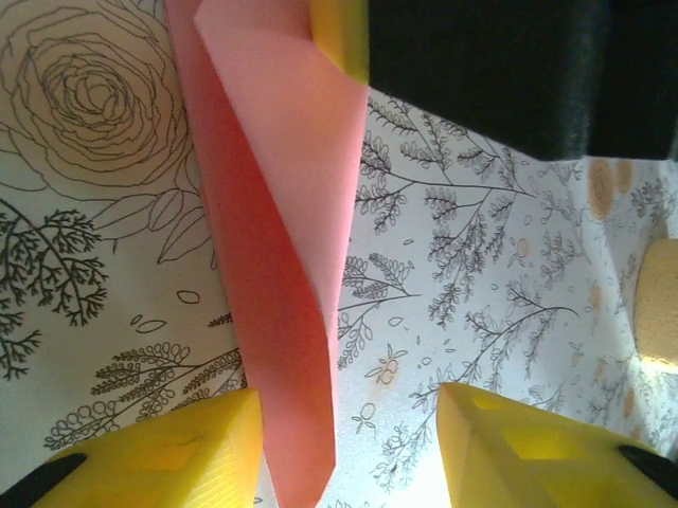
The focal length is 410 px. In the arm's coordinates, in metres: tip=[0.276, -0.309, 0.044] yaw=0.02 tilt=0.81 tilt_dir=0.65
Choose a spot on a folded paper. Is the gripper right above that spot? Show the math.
Folded paper: at (281, 266)
Spot straight below the gripper: (299, 383)
Offset right in the picture ~ -0.006 m
Offset up in the picture ~ 0.032 m
Picture right, in the arm's axes = (cos(yaw), sin(yaw)) = (cos(0.02), sin(0.02)) = (1.000, 0.020)
Picture up, in the arm's axes = (-sin(yaw), cos(yaw)) = (-0.020, 1.000)
Move = offset right * picture right + offset up * picture up = -0.006 * (1.000, 0.020) + 0.032 * (-0.020, 1.000) = (-0.007, 0.032) m
Goal = tip + move = (0.276, -0.309) + (-0.007, 0.032) = (0.269, -0.277) m
Distance to move = sqrt((-0.007)**2 + 0.032**2) = 0.033 m
Lined up (within 0.02 m)? 0.033 >= 0.02, so no
